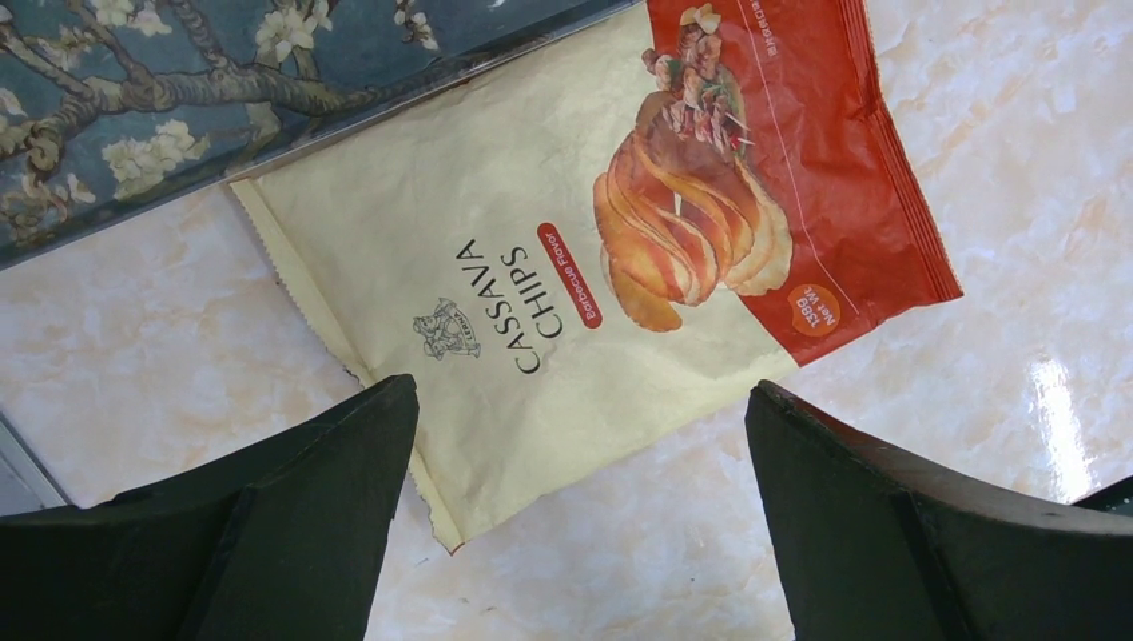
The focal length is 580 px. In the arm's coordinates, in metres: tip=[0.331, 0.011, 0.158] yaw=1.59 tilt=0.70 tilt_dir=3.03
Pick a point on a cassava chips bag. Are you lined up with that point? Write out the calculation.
Cassava chips bag: pixel (623, 227)
Spot straight below the gripper: (549, 322)
Offset right in the image ~ 0.035 m
Offset up in the image ~ 0.041 m
Image right, in the arm's axes = (cos(yaw), sin(yaw)) = (cos(1.59), sin(1.59)) = (-0.019, 1.000)
Image up, in the arm's axes = (-sin(yaw), cos(yaw)) = (-1.000, -0.019)
Move = offset right * image right + offset up * image up = 0.035 * (-0.019, 1.000) + 0.041 * (-1.000, -0.019) = (-0.042, 0.034) m
Goal = tip + move = (0.331, 0.011) + (-0.042, 0.034) = (0.289, 0.045) m
Distance to move = sqrt((-0.042)**2 + 0.034**2) = 0.054 m
Lined up (within 0.02 m)? 0.054 >= 0.02, so no
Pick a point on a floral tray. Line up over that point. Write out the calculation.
Floral tray: pixel (163, 92)
Spot straight below the gripper: (549, 322)
Offset right in the image ~ -0.161 m
Offset up in the image ~ 0.098 m
Image right, in the arm's axes = (cos(yaw), sin(yaw)) = (cos(1.59), sin(1.59)) = (-0.019, 1.000)
Image up, in the arm's axes = (-sin(yaw), cos(yaw)) = (-1.000, -0.019)
Move = offset right * image right + offset up * image up = -0.161 * (-0.019, 1.000) + 0.098 * (-1.000, -0.019) = (-0.095, -0.163) m
Goal = tip + move = (0.331, 0.011) + (-0.095, -0.163) = (0.236, -0.152) m
Distance to move = sqrt((-0.095)**2 + (-0.163)**2) = 0.189 m
Lined up before the move (within 0.02 m)? 0.189 >= 0.02, so no
